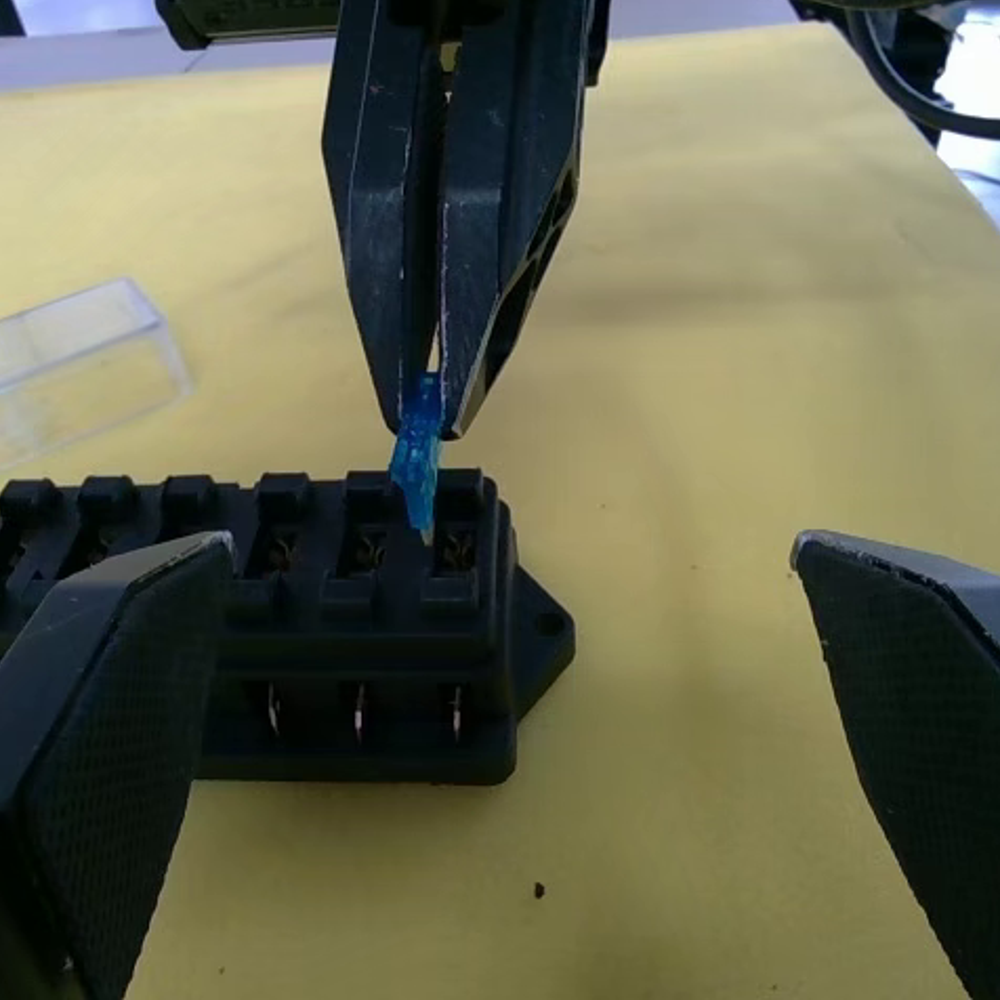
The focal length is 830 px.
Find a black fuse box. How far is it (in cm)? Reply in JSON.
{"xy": [387, 654], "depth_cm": 12.0}
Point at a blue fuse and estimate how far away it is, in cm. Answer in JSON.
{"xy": [417, 454], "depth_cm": 11.5}
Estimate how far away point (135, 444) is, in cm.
20.5
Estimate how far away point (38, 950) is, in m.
0.06
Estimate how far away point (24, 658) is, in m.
0.07
